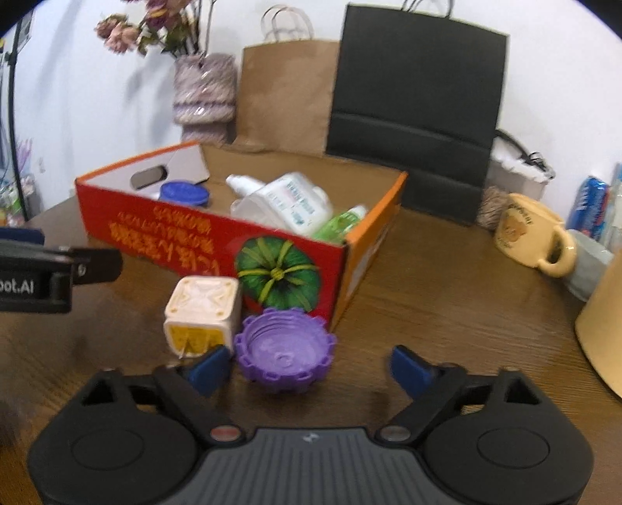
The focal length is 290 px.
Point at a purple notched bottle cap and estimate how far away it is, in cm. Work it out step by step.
Position in the image: (283, 349)
Endpoints: (235, 350), (333, 350)
Span in pixels = 333 − 235 = 98 px
Real span ≈ 5.2 cm
Depth = focal length × real span ÷ span in pixels = 290 × 5.2 ÷ 98 = 15.4 cm
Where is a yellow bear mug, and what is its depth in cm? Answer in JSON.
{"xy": [528, 234], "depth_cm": 29.8}
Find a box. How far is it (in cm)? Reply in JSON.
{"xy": [189, 241], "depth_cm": 18.9}
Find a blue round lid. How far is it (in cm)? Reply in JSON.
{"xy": [175, 192], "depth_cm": 32.1}
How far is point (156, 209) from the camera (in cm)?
18.7
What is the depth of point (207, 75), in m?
0.408
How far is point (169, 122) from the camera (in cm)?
60.4
